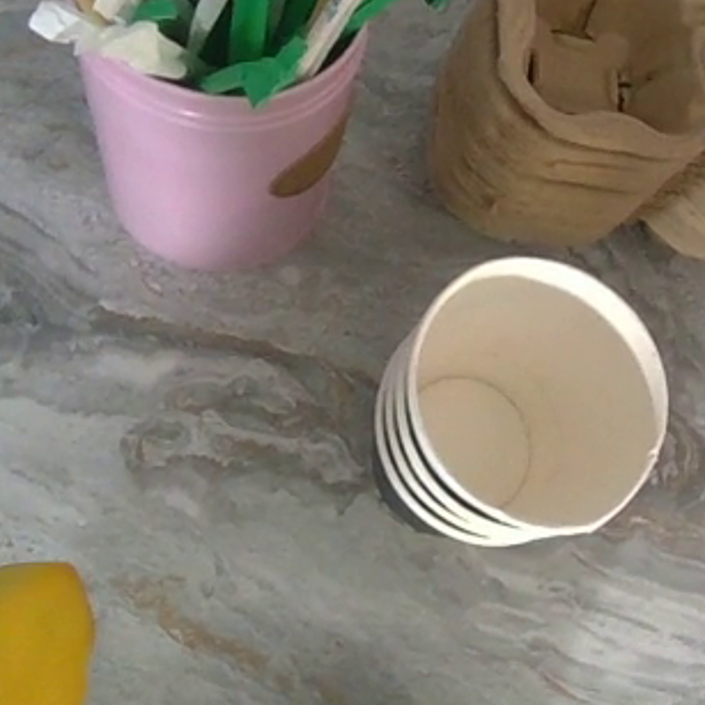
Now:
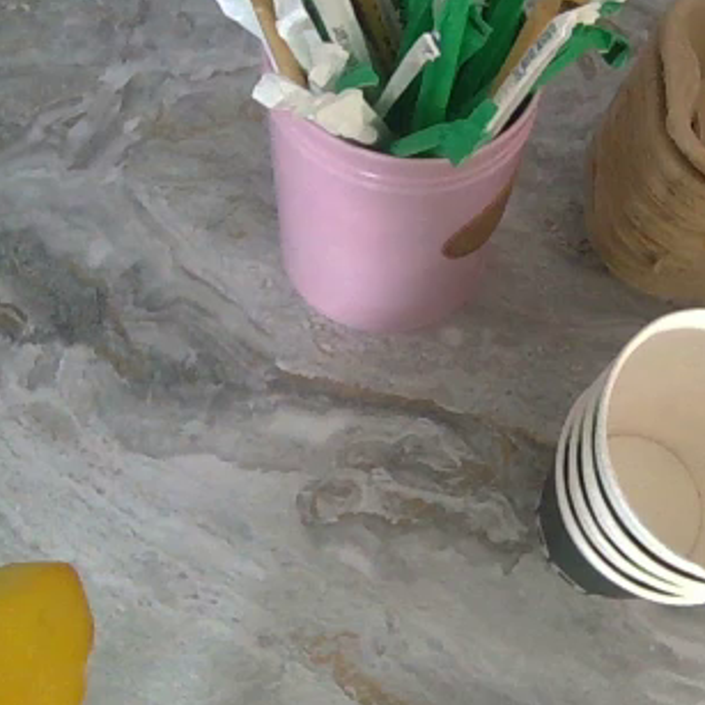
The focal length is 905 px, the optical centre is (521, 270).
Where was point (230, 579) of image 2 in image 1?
[48, 526]
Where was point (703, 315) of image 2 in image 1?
[521, 263]
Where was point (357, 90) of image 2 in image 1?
[151, 23]
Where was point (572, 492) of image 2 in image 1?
[390, 440]
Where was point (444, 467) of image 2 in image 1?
[278, 408]
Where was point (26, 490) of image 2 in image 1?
out of view
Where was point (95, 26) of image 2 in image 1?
out of view
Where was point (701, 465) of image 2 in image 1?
[530, 406]
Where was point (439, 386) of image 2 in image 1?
[275, 327]
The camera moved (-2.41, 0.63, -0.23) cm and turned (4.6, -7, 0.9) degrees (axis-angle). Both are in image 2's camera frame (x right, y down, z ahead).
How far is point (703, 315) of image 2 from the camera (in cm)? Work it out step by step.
In image 1: (521, 263)
Lens distortion: small
Corrected for the turn = (521, 263) rotated by (-4.6, 7, -0.9) degrees = (633, 335)
Parallax in x = 633 - 703 = -70 px
Pixels from centre = 633 - 521 = 112 px
Depth = (focal length * move right - pixels from centre * move ahead) / parallax = (905 * (-2.41) - 112 * (-0.23)) / (-70) = (-2181.05 - (-25.76)) / (-70) = -2155.29 / (-70) = 30.8 cm
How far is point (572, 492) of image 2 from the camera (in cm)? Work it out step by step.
In image 1: (390, 440)
Lens distortion: small
Corrected for the turn = (390, 440) rotated by (-4.6, 7, -0.9) degrees = (503, 516)
Parallax in x = 503 - 572 = -69 px
Pixels from centre = 503 - 521 = -18 px
Depth = (focal length * move right - pixels from centre * move ahead) / parallax = (905 * (-2.41) - (-18) * (-0.23)) / (-69) = (-2181.05 - 4.14) / (-69) = -2185.19 / (-69) = 31.7 cm
